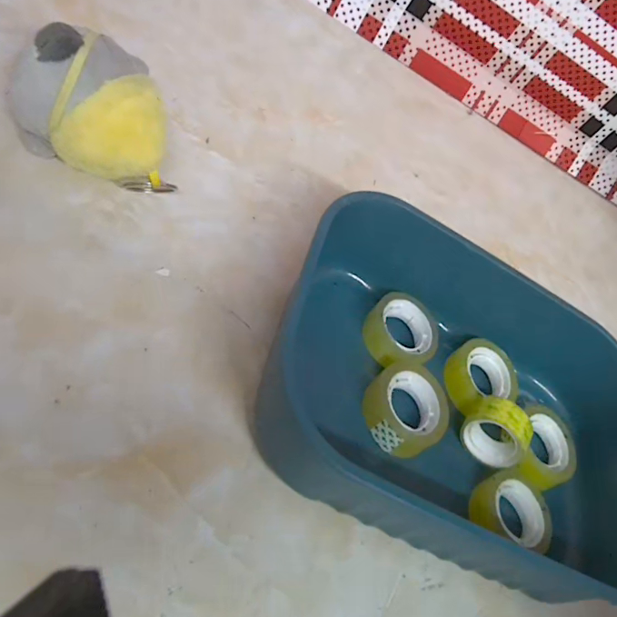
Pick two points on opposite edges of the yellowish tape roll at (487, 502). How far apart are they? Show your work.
True span ≈ 5.1 cm
Edges: (476, 487), (551, 524)
Span in pixels = √((551 − 476)² + (524 − 487)²) = 84 px
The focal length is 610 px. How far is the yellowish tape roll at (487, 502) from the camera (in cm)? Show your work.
Depth = focal length × true span ÷ span in pixels = 610 × 5.1 ÷ 84 = 37.0 cm
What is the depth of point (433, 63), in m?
0.637
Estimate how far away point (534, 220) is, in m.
0.569
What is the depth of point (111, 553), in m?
0.252
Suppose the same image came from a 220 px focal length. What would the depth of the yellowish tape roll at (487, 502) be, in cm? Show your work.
Depth = focal length × true span ÷ span in pixels = 220 × 5.1 ÷ 84 = 13.4 cm
